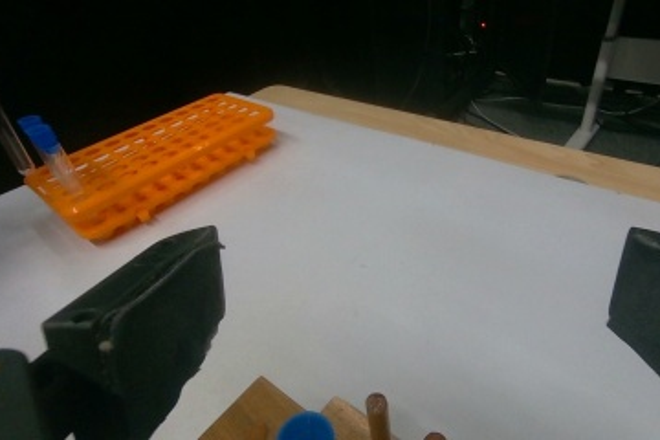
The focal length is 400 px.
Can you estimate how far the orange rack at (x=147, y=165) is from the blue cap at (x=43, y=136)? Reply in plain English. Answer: Somewhere around 9.3 centimeters.
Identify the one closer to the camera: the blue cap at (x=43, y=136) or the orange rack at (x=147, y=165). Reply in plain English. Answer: It's the blue cap.
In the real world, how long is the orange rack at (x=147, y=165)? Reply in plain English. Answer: Around 23.6 centimeters, longest side.
